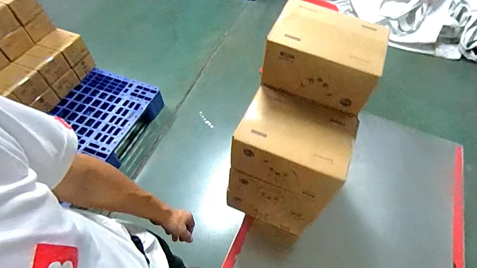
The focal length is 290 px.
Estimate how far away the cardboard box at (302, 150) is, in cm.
59.9
